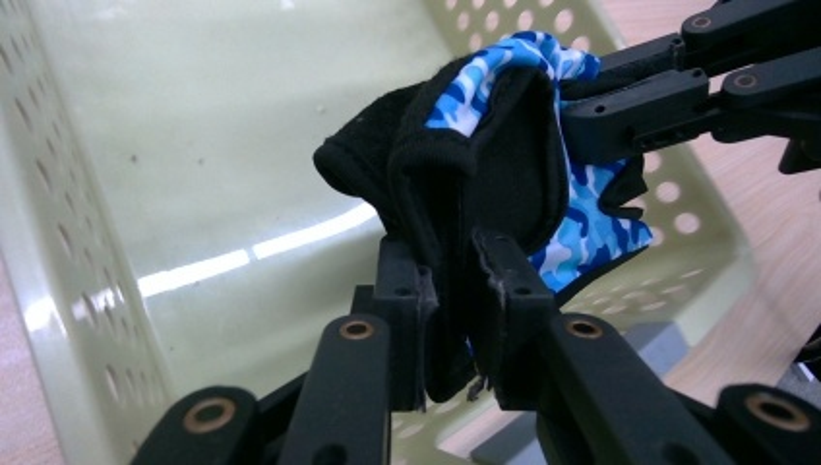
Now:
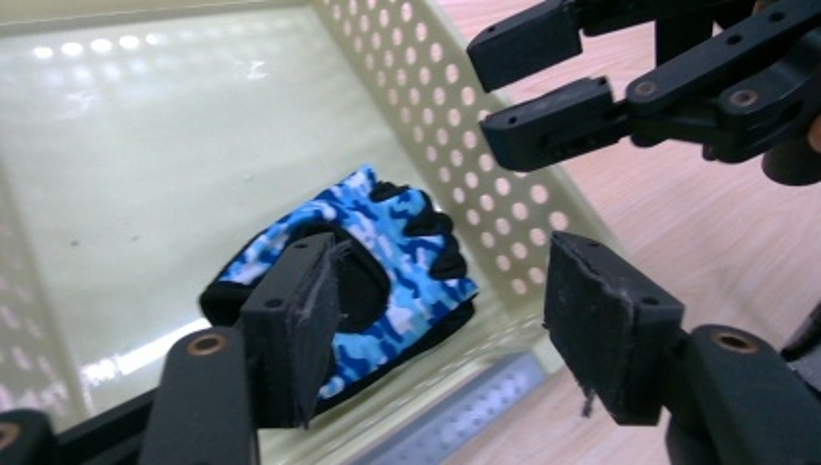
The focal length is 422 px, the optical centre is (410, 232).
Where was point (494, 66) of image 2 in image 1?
moved
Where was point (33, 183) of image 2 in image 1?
[84, 82]
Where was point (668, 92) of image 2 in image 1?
moved
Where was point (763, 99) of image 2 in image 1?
moved
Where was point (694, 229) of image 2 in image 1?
hidden
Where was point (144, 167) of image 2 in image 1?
[208, 82]
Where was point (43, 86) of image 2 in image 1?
out of view
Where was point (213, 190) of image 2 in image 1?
[284, 119]
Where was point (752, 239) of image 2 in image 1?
[781, 238]
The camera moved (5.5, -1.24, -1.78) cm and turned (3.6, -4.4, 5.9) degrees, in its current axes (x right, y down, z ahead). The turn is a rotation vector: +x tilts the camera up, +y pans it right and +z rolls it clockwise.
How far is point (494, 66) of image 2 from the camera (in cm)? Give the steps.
Match in image 1: it moved, so can't triangulate
Depth by eye ≈ 16.5 cm
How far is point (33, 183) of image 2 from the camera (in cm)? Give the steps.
Match in image 1: (84, 82)
Lens distortion: small
With the camera's turn undone = (84, 82) rotated by (-3.6, 4.4, -5.9) degrees = (127, 148)
Parallax in x = 127 - 33 = 94 px
Pixels from centre = 127 - 410 = -283 px
Depth = (focal length · move right - pixels from centre · move ahead) / parallax = (422 · 5.5 - (-283) · (-1.78)) / 94 = (2321 - 503.74) / 94 = 1817.26 / 94 = 19.3 cm
